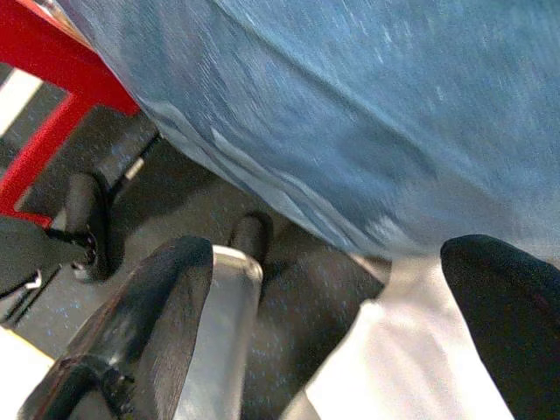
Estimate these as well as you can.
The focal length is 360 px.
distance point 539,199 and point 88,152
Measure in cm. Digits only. 66.0
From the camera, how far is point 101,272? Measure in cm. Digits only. 60.9
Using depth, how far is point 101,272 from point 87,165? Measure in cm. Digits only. 18.9
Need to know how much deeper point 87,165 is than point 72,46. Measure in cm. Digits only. 19.8
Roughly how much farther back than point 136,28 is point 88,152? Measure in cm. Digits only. 41.8
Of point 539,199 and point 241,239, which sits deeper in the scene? point 241,239
